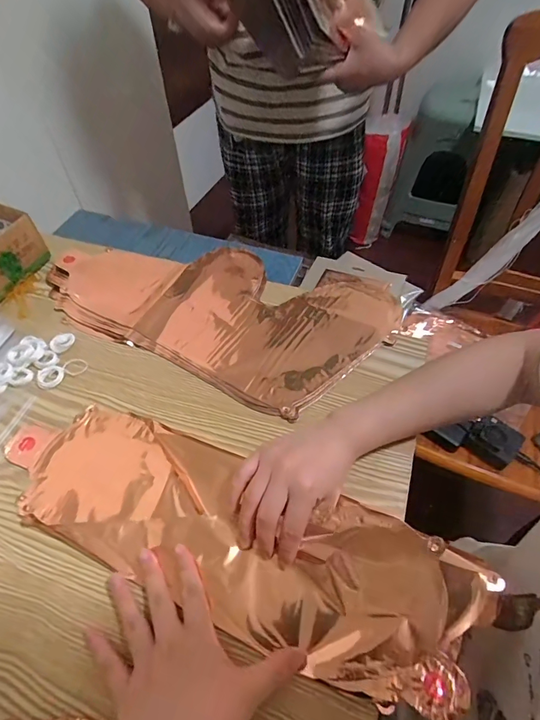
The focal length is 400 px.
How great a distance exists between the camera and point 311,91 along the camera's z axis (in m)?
0.774

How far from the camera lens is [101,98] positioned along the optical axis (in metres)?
1.141

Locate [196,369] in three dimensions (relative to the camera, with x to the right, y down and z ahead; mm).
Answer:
(-84, 11, 462)

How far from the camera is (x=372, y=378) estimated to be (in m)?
0.454

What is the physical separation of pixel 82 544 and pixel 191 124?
1153 mm

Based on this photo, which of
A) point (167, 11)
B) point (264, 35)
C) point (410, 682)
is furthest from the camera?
point (167, 11)

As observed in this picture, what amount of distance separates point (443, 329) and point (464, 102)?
1.936 metres

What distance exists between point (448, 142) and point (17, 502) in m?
1.788

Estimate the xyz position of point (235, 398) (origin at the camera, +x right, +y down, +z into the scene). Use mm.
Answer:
(-37, 42, 438)

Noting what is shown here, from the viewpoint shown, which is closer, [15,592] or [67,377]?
[15,592]

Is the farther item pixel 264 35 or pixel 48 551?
pixel 264 35

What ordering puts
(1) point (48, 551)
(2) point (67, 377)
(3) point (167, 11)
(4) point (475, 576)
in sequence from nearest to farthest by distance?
(4) point (475, 576)
(1) point (48, 551)
(2) point (67, 377)
(3) point (167, 11)

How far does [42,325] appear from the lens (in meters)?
0.513

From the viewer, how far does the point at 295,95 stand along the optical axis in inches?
31.09

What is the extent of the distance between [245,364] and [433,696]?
1.059 ft

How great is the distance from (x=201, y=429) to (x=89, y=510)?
12.5 centimetres

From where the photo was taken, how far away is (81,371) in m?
0.469

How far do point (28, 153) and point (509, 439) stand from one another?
1.184m

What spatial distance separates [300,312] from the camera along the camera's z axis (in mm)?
507

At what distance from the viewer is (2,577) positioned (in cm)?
34.2

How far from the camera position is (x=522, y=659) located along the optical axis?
1.000 ft

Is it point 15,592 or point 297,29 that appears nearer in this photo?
point 15,592

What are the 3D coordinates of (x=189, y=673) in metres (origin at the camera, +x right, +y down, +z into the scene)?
(-0.056, 0.218, 0.280)
